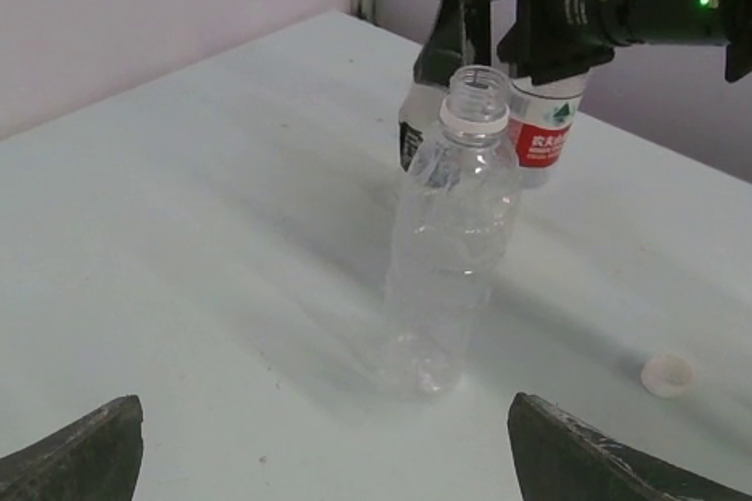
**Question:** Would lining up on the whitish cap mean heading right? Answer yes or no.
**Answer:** yes

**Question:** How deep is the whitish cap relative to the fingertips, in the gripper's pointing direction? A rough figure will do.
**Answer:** ~17 cm

